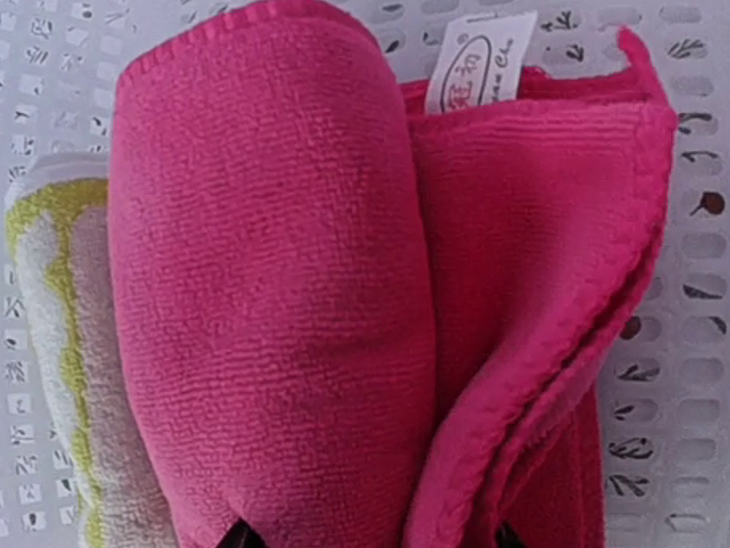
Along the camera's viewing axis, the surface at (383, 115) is 8.3 cm out.
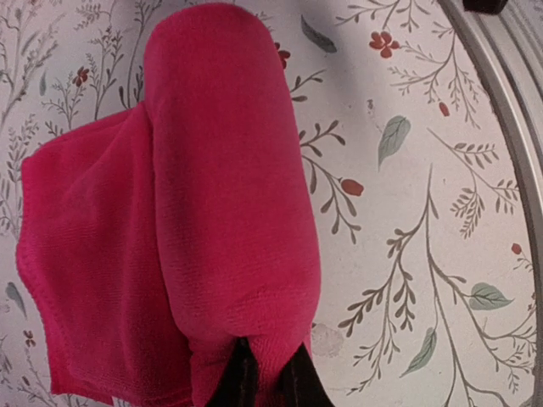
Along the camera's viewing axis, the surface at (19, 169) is 14.2 cm out.
